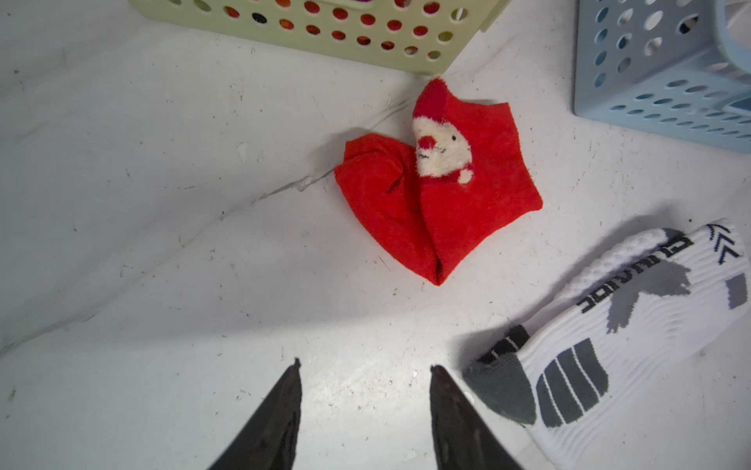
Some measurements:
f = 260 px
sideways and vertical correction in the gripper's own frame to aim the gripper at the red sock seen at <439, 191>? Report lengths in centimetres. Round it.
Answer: 4 cm right and 4 cm up
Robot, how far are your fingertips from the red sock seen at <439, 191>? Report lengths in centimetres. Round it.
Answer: 11 cm
